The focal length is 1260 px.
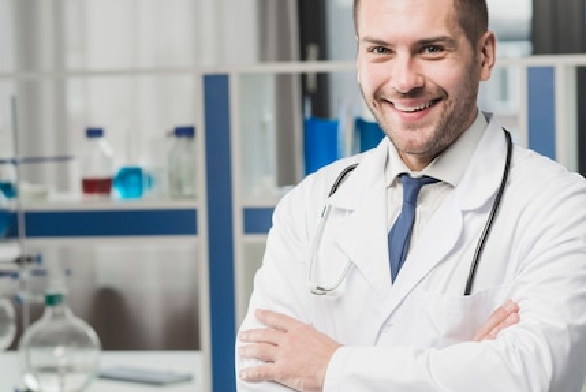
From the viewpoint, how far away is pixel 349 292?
1.60 metres

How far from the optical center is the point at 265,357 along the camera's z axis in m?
1.60

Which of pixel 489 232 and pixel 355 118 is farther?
pixel 355 118

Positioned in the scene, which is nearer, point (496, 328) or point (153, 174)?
point (496, 328)

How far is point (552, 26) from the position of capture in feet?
15.7

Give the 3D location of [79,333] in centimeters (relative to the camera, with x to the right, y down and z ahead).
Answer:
(-48, 31, 285)

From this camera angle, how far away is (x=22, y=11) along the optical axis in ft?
16.4

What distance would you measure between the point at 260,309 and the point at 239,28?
3275mm

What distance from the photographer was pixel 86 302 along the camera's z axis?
469cm

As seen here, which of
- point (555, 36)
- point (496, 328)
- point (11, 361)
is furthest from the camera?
point (555, 36)

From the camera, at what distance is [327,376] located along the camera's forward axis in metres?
1.47

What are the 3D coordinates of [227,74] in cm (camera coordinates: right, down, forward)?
(-15, -28, 286)

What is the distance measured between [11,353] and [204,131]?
1.10 m

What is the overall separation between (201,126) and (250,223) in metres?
0.25

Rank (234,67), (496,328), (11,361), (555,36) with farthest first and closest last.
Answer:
(555,36), (11,361), (234,67), (496,328)

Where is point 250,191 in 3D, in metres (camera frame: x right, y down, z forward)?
(-0.10, -0.01, 2.98)

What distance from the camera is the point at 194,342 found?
4.08 m

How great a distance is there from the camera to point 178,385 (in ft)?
10.0

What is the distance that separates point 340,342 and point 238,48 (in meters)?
3.32

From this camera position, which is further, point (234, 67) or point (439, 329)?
point (234, 67)

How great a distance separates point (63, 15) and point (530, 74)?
2.68 meters

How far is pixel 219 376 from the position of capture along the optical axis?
2906 mm

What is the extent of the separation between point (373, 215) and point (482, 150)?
0.16 m
